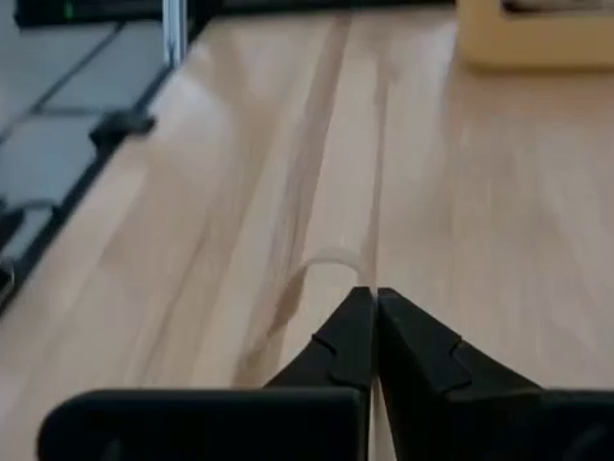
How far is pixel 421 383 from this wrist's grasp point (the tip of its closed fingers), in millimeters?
43

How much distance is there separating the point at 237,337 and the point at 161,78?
1.068ft

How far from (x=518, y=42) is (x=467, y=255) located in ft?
0.70

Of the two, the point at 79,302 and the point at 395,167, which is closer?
the point at 79,302

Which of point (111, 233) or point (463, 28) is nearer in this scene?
point (111, 233)

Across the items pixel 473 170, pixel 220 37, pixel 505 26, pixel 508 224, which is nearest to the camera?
pixel 508 224

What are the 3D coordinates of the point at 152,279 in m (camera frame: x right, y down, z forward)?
(-0.097, 0.031, 0.268)

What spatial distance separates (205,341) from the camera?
233mm

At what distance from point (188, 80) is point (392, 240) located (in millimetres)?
296

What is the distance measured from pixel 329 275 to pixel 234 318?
0.06 m

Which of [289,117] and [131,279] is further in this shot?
[289,117]

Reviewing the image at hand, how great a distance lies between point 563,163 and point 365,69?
0.20m

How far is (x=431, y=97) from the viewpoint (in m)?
0.36

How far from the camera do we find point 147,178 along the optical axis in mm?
336

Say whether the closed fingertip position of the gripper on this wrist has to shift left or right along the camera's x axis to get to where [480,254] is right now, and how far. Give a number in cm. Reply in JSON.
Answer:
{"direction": "right", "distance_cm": 8.7}

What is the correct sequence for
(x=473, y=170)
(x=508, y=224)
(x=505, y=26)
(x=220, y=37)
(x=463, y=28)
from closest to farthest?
(x=508, y=224) < (x=473, y=170) < (x=505, y=26) < (x=463, y=28) < (x=220, y=37)

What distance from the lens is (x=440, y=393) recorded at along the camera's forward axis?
5.7cm

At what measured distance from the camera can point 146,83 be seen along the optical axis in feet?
1.45

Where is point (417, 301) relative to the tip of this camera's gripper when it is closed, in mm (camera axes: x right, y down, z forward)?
(45, 20, 120)

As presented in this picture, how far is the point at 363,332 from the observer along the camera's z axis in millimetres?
77

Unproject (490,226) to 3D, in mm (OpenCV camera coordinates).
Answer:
(116, -3, 255)

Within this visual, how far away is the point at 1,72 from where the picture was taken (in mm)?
2463

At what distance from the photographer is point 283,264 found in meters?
0.26

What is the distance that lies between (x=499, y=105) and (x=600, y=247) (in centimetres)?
15.3

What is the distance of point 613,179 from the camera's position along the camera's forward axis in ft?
0.87

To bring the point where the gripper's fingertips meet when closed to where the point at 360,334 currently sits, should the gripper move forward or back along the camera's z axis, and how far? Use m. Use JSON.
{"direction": "back", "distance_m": 0.032}

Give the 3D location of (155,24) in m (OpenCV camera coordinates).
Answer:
(-0.197, -0.269, 0.554)
